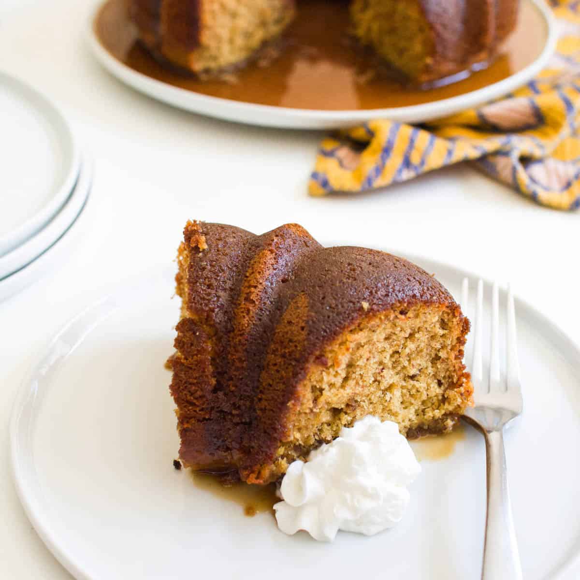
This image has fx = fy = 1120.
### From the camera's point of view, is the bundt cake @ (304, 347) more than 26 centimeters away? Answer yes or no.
yes

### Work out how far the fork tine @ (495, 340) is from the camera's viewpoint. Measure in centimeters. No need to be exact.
Its depth is about 43 centimeters.

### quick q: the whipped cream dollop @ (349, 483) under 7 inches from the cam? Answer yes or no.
no

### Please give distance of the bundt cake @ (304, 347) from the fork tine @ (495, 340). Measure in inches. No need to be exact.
I get 4 inches.

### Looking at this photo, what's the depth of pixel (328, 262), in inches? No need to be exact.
16 inches or so.

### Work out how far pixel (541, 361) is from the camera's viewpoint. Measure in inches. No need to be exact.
That's 17 inches.

